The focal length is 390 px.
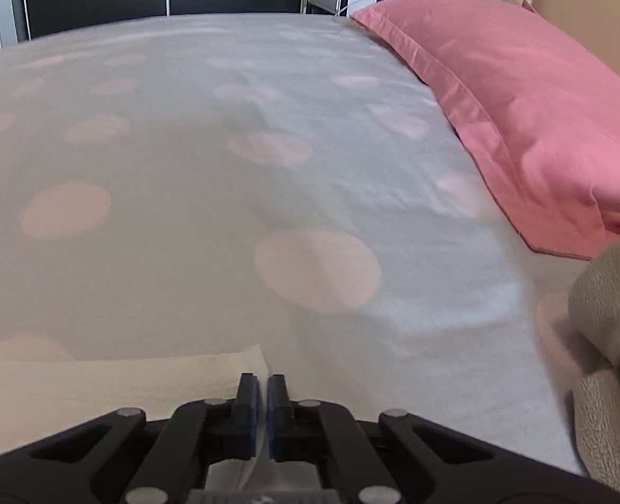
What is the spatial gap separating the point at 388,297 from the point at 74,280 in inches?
6.93

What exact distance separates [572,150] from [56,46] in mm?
963

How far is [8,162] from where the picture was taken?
0.29 m

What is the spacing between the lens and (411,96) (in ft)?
1.66

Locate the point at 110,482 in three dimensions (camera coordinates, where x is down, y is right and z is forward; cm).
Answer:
(4.1, -3.5, 5.7)

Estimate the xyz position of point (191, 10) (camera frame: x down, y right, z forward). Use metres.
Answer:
(-1.192, -0.531, 1.624)

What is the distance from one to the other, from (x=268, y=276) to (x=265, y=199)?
0.07 meters

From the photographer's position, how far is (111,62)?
0.53 metres

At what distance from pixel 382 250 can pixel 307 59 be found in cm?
45.6

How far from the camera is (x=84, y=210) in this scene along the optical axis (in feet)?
0.79

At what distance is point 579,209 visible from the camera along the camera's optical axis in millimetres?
309

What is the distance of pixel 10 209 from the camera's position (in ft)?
0.77

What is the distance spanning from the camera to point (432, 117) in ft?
1.49

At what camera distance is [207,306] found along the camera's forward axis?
0.19 meters

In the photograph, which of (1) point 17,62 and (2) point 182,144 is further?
(1) point 17,62

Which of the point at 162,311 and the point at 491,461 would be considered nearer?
the point at 491,461

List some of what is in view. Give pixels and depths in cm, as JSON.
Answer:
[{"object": "pink pillow", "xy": [536, 117], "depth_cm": 34.6}, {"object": "cream cloth", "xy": [33, 398], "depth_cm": 13.7}]
